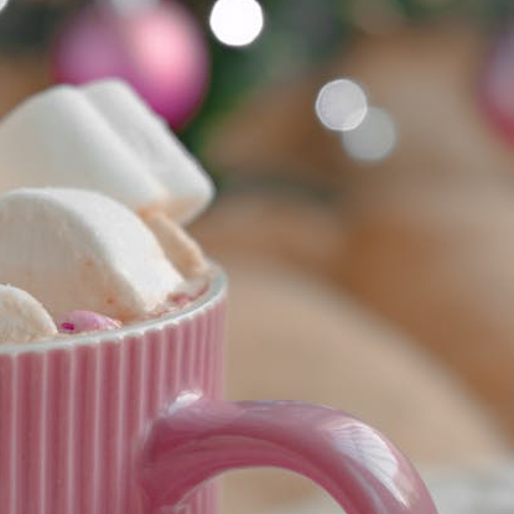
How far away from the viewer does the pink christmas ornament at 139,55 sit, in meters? It's about 0.771m away.
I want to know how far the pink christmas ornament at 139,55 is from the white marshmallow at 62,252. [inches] Estimated: 17.3in.
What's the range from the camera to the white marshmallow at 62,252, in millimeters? The depth is 338mm.
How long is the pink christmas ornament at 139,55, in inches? Maybe 2.0in.
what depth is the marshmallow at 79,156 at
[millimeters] Close to 365mm.
